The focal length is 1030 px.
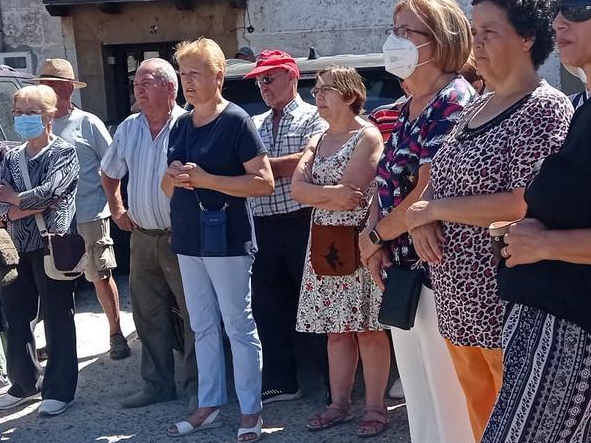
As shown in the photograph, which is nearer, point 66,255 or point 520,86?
point 520,86

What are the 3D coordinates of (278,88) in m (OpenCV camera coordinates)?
(-0.08, -0.67, 5.26)

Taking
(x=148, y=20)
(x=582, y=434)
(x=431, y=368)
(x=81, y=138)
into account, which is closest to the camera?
(x=582, y=434)

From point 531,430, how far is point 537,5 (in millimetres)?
1323

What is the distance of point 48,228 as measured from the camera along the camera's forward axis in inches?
218

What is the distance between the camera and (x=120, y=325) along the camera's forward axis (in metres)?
6.64

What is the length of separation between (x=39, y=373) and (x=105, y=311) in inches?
25.5

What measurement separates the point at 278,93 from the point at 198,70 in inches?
21.1

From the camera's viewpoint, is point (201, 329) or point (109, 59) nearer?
point (201, 329)

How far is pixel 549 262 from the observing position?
249cm

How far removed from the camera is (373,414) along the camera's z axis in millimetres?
4851

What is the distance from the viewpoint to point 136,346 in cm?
671

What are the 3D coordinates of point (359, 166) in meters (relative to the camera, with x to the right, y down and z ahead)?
(0.27, -0.23, 4.41)

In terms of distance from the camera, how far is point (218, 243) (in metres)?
4.86

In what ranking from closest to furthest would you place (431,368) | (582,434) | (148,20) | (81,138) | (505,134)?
(582,434) → (505,134) → (431,368) → (81,138) → (148,20)

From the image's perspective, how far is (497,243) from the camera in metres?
2.69

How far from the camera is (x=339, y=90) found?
4.55m

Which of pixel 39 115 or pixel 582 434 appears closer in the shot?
pixel 582 434

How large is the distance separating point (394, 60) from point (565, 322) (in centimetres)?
152

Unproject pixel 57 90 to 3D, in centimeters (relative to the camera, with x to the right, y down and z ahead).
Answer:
(-154, -85, 683)

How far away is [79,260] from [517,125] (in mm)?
3136

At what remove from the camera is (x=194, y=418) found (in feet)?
16.7

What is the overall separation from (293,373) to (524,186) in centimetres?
279
